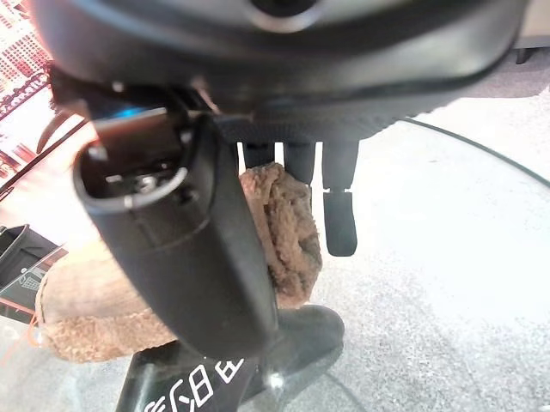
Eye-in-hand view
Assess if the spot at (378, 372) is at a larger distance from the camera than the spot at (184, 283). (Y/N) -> Y
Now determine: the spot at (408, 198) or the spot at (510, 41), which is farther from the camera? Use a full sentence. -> From the camera's viewpoint, the farther of the spot at (408, 198) and the spot at (510, 41) is the spot at (408, 198).
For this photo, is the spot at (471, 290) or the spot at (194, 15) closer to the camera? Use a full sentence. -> Looking at the spot at (471, 290) and the spot at (194, 15), what sits nearer the lens is the spot at (194, 15).
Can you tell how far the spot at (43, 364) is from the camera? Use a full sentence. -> From the look of it, the spot at (43, 364) is 840 mm from the camera.
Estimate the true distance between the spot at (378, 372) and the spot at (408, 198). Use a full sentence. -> Measured in 3D, the distance from the spot at (378, 372) to the spot at (408, 198) is 359 mm.
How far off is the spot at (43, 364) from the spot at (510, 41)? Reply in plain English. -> Straight-line distance, the spot at (510, 41) to the spot at (43, 364): 1254 mm.
